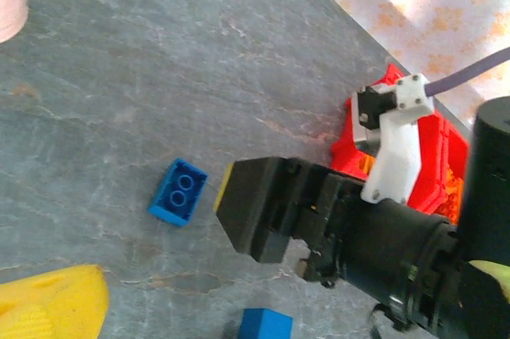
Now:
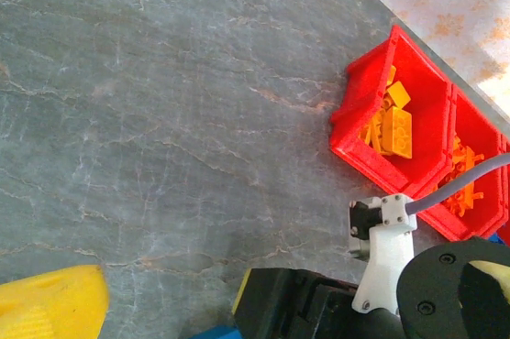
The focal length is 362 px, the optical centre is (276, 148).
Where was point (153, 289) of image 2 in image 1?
[163, 307]
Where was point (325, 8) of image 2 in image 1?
[325, 47]
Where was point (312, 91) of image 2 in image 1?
[313, 122]
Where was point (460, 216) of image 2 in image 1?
hidden
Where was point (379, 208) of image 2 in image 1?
moved
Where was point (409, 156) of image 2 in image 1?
hidden
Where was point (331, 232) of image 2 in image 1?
hidden
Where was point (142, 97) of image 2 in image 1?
[158, 124]
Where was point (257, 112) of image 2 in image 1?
[263, 141]
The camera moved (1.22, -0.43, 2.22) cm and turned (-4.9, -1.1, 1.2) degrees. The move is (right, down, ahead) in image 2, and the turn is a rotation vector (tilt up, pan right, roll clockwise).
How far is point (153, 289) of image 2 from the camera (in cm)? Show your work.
Same point in image 1: (163, 307)
Lens distortion: small
With the camera's turn undone = (163, 307) rotated by (4.9, 1.1, -1.2) degrees = (177, 273)
Shift in x = 177 − 153 = 24 px
Pixels from centre = 177 − 276 = -99 px
Depth = (focal length × move right − pixels from centre × move ahead) / shift = (362 × 1.22 − (-99) × 2.22) / 24 = (441.64 − (-219.78)) / 24 = 661.42 / 24 = 27.6 cm
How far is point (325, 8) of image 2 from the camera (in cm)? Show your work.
Same point in image 1: (325, 47)
Lens distortion: small
With the camera's turn undone = (325, 47) rotated by (4.9, 1.1, -1.2) degrees = (331, 11)
Shift in x = 331 − 325 = 6 px, too small to triangulate
Depth ≈ 50.5 cm
